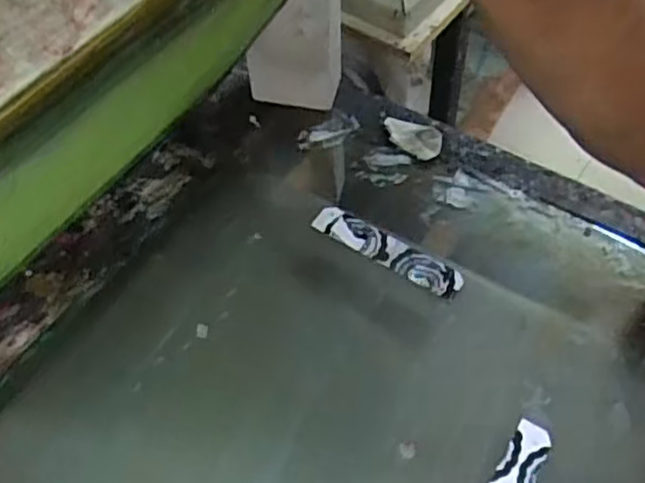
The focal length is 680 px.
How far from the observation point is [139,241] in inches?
26.21

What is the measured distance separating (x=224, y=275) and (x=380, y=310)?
151 millimetres

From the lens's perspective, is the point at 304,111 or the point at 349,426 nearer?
the point at 349,426

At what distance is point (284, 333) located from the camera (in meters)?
0.62

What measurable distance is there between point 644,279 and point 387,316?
24.6 centimetres

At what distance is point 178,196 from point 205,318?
0.481ft

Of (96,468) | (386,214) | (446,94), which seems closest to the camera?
(96,468)

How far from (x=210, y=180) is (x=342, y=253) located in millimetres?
168

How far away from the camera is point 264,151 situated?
749 mm

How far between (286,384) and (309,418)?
36 millimetres

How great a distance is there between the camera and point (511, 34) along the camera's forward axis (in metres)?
0.30

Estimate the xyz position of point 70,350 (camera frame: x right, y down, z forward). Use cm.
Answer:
(-22.6, 9.8, 62.3)

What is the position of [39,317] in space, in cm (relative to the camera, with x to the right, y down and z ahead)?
(-25.6, 6.9, 63.1)

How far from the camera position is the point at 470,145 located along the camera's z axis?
28.54 inches

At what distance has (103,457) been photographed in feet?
1.83

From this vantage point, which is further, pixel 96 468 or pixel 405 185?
pixel 405 185

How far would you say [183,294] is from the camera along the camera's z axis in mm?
646

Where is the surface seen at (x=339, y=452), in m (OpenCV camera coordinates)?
(0.015, 0.179, 0.574)

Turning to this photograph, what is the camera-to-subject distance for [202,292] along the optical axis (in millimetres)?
639

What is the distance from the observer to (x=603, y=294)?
631 mm

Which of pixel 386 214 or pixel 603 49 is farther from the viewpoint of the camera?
pixel 386 214

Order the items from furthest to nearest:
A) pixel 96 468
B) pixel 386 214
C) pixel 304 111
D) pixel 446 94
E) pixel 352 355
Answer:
pixel 446 94 → pixel 304 111 → pixel 386 214 → pixel 352 355 → pixel 96 468

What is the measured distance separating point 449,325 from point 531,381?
87mm
